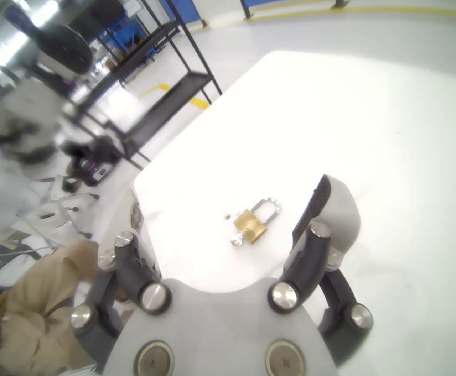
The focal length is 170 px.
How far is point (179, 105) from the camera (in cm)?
112.5
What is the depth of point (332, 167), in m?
0.257
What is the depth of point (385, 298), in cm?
16.3
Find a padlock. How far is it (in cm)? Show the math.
Pixel: (250, 227)
Endpoints: (232, 244), (276, 200)
Apparent span = sqrt((276 - 232)^2 + (244 - 200)^2) = 62 px
True span ≈ 9.9 cm
Distance from the camera = focal length * true span / apparent span = 170 * 9.9 / 62 = 27.1 cm
